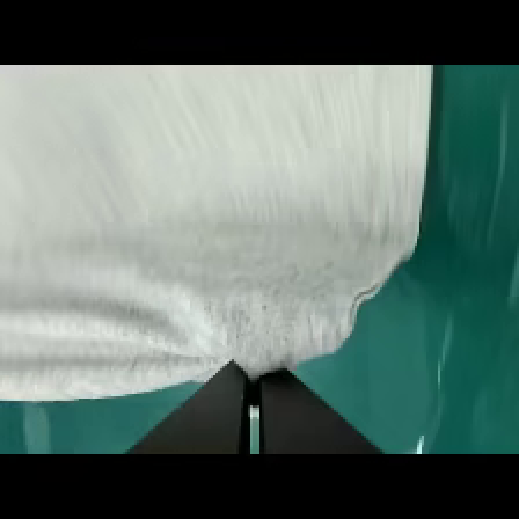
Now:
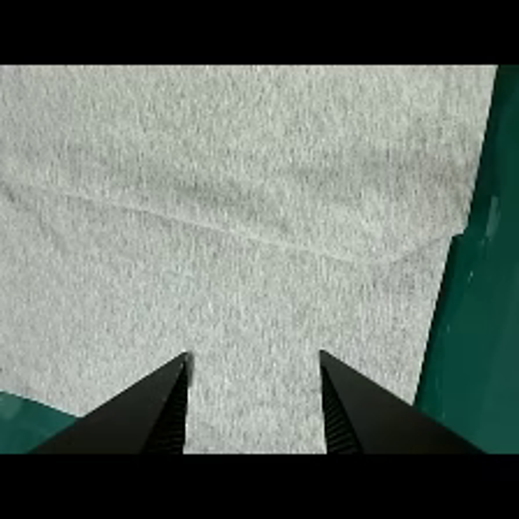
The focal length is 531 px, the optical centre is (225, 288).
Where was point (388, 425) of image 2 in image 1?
on the gripper
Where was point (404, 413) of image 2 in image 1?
on the gripper
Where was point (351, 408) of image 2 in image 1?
on the gripper
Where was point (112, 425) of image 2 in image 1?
on the gripper
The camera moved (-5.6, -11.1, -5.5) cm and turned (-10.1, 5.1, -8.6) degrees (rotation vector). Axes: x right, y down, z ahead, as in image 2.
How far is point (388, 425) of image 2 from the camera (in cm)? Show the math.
In image 1: it moves with the camera, so can't triangulate
Depth ≈ 12.0 cm
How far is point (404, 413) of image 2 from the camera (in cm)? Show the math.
In image 1: it moves with the camera, so can't triangulate
Depth ≈ 12.5 cm
